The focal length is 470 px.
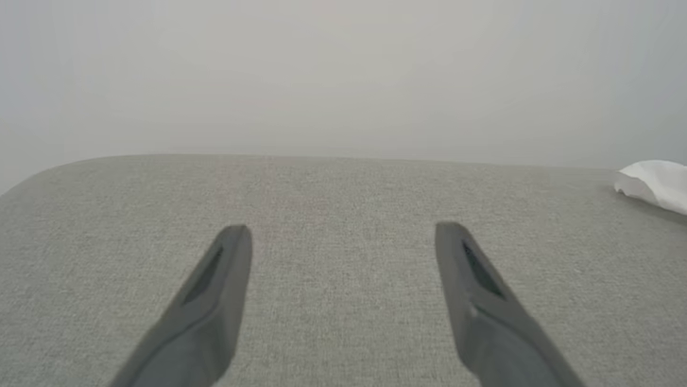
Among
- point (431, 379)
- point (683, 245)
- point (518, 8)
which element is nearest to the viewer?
point (431, 379)

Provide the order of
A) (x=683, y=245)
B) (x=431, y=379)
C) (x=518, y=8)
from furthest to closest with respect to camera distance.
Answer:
(x=518, y=8)
(x=683, y=245)
(x=431, y=379)

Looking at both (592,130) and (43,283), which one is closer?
(43,283)

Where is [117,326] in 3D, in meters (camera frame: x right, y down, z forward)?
(-0.128, 0.075, 0.271)

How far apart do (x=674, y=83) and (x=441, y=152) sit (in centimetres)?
32.3

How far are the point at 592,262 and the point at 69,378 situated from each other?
0.32 m

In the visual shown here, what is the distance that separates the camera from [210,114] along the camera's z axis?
622 millimetres

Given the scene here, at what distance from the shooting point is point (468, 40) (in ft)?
1.88

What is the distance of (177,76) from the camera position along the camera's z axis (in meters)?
0.59

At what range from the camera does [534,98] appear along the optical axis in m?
0.61

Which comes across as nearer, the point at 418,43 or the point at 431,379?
the point at 431,379

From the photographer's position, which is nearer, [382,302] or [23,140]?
[382,302]

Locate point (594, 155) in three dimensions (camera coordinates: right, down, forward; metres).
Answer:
(0.358, -0.054, 0.661)

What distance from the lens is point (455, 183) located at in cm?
41.5

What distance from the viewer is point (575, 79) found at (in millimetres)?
602

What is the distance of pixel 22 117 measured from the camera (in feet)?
2.04

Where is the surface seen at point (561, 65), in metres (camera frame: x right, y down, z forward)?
(0.282, -0.166, 0.592)

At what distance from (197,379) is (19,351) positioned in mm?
246

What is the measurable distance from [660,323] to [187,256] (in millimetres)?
294

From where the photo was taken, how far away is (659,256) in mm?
322

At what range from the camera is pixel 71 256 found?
12.87 inches

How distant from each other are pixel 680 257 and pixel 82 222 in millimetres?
438

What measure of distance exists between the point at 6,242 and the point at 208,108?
1.033 ft
